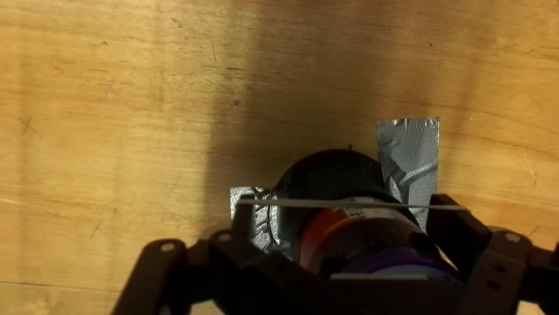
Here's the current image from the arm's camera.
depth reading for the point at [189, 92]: 230 millimetres
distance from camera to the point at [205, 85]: 230 millimetres
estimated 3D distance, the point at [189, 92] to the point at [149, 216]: 99 millimetres
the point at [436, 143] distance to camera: 247 millimetres
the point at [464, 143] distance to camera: 249 millimetres
